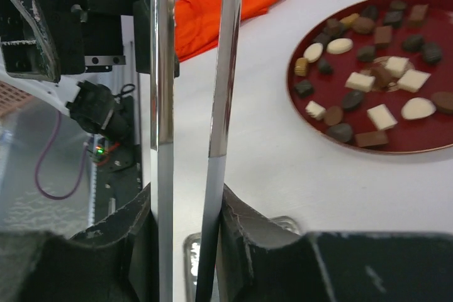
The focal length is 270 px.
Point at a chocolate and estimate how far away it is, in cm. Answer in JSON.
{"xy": [352, 100], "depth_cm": 42.3}
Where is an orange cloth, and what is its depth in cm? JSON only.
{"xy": [191, 19], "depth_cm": 67.4}
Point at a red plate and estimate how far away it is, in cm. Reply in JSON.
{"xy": [426, 134], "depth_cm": 37.0}
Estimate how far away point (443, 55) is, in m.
0.40
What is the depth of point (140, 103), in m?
0.66
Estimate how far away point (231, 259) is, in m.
0.08
